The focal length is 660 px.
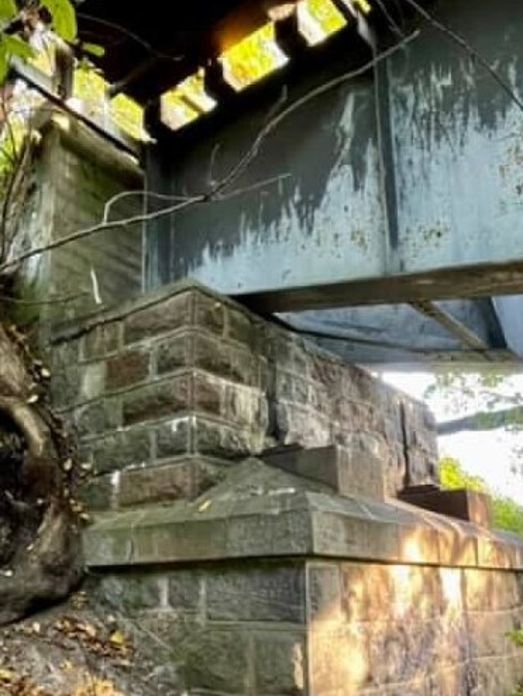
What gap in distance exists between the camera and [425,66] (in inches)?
108

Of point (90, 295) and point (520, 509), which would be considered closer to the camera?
point (90, 295)

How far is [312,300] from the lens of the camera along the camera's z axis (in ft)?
10.00

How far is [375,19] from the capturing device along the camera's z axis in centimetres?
290

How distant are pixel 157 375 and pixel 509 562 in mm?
2462

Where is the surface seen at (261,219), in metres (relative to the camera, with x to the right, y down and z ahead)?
(-0.01, -0.57, 3.13)

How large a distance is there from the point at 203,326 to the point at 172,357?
19cm

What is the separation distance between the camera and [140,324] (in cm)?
306

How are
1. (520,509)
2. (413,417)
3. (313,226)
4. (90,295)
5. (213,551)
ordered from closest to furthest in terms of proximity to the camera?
(213,551)
(313,226)
(90,295)
(413,417)
(520,509)

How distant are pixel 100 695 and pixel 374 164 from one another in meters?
2.30

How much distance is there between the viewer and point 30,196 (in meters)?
3.70

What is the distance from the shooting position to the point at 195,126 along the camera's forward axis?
11.9 feet

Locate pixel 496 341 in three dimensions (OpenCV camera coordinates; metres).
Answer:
(1.36, -0.01, 3.89)

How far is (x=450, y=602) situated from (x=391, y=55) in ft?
8.16

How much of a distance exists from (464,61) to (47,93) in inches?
71.9

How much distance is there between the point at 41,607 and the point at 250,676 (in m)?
0.94

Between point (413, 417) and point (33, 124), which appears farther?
point (413, 417)

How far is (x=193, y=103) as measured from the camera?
3.67 metres

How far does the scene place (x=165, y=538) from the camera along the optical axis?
2478 millimetres

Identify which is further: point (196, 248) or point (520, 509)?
point (520, 509)

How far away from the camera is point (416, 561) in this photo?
2794 millimetres

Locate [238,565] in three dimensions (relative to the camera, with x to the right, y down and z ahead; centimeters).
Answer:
(-9, 81, 233)

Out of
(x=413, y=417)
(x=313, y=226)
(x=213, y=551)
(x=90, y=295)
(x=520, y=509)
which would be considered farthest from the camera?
(x=520, y=509)
